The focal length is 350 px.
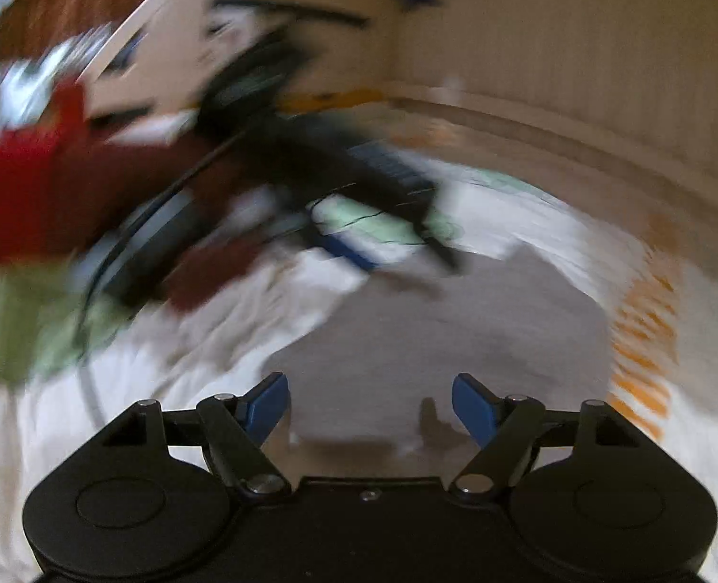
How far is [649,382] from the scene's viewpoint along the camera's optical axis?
0.265m

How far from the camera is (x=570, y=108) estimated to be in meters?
0.901

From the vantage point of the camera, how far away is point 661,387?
0.839ft

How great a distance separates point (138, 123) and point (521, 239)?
1.092 m

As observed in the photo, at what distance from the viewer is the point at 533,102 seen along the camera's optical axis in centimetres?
99.2

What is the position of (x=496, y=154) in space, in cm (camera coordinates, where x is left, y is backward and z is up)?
(-46.2, -107.4, 46.9)

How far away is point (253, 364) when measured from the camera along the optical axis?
10.13 inches

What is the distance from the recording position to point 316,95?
49.42 inches

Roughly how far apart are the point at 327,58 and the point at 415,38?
397mm

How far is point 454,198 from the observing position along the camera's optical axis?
689 mm

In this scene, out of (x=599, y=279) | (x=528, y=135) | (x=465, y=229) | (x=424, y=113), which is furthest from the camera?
(x=424, y=113)

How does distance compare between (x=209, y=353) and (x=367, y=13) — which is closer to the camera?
(x=209, y=353)

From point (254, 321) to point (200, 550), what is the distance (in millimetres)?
266

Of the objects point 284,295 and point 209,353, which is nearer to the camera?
point 209,353

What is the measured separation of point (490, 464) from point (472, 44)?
1460 millimetres

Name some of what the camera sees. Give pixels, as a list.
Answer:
- red sleeve (15, 196)

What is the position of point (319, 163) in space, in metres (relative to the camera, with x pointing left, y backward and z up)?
(0.021, -0.175, 0.067)

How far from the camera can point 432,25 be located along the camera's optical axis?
114.2 centimetres
